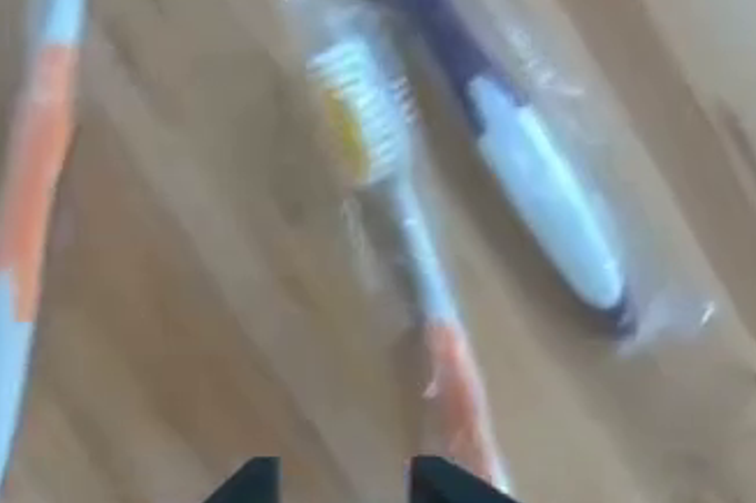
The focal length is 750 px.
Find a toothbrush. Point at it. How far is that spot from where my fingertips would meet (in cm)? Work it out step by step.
Where the fingertips would meet: pixel (356, 481), depth ≈ 10.9 cm
Toothbrush: pixel (560, 207), depth ≈ 17.4 cm
Forward = object depth - fingertip depth = 17.4 - 10.9 = 6.5 cm
Right of the fingertips ≈ 5.4 cm
Down from the fingertips ≈ -5.3 cm
Total distance = sqrt(forward^2 + right^2 + down^2) = sqrt(6.5^2 + 5.4^2 + (-5.3)^2) = 10.0 cm
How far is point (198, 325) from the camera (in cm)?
17.5
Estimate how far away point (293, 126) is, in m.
0.170
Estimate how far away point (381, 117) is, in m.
0.170
